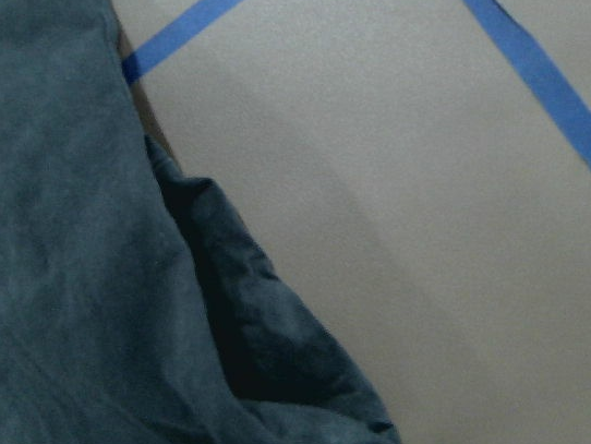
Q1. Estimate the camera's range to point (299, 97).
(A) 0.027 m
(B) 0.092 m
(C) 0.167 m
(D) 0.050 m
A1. C

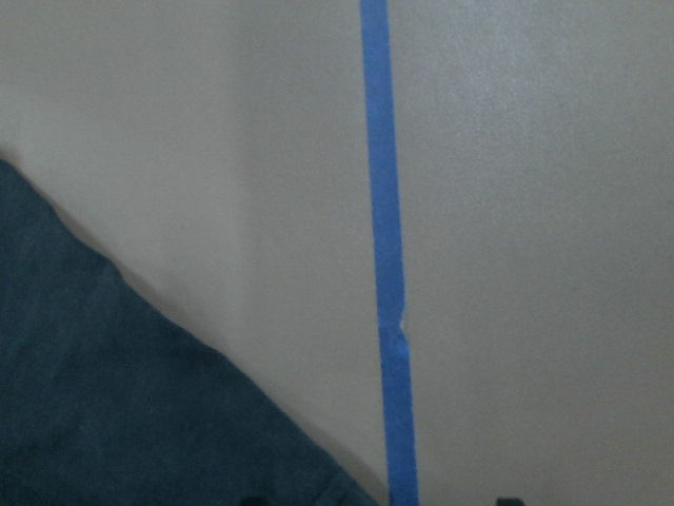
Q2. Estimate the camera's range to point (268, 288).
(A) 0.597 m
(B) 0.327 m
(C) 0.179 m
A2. C

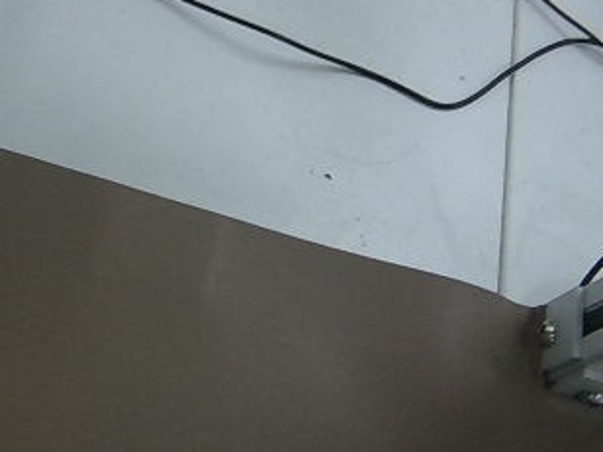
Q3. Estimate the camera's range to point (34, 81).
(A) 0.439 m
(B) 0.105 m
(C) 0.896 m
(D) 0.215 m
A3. A

